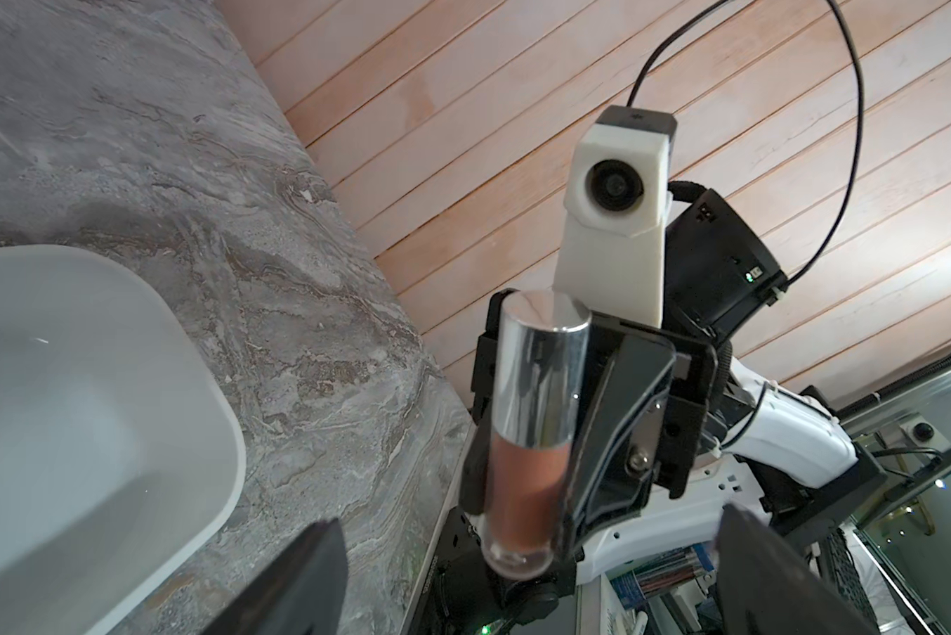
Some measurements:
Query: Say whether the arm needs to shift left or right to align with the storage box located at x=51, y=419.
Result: Left
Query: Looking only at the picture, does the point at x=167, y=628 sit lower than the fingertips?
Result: Yes
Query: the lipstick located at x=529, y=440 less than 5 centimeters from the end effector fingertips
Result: Yes
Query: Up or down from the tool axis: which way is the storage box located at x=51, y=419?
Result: Down
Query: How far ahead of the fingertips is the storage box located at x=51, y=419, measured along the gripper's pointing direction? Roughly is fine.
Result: 13 centimeters
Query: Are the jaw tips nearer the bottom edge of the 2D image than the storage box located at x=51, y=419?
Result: Yes
